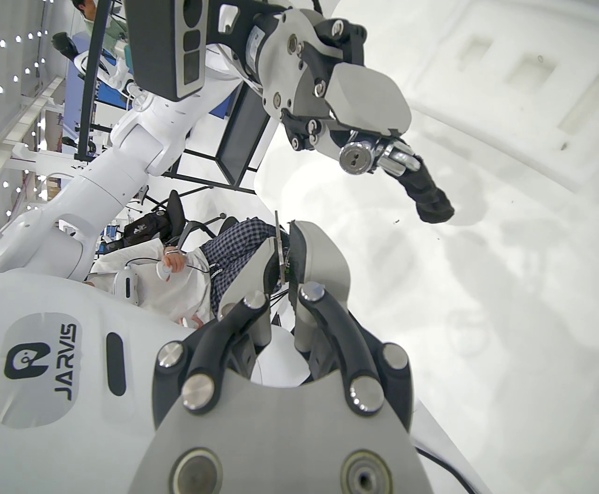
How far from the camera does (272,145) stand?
70.4 centimetres

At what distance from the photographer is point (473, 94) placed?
12.39 inches

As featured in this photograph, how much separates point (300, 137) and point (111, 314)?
0.999ft

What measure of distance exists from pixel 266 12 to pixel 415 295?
438 millimetres

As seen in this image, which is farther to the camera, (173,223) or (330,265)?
(173,223)

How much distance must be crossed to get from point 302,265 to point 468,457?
48.6 centimetres

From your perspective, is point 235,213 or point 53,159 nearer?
point 235,213

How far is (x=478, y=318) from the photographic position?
0.33m

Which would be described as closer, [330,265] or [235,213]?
[330,265]

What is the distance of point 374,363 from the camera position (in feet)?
0.22

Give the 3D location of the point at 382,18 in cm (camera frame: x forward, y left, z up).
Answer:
(44.0, -19.5, 47.0)

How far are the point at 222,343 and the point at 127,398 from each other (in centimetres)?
23.8

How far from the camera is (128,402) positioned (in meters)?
0.21

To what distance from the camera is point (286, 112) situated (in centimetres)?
16.8

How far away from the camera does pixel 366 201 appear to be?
0.47m

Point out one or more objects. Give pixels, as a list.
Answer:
- black cable [425, 192]

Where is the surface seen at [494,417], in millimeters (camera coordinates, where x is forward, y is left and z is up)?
(299, -307, -271)

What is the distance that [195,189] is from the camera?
7.725ft
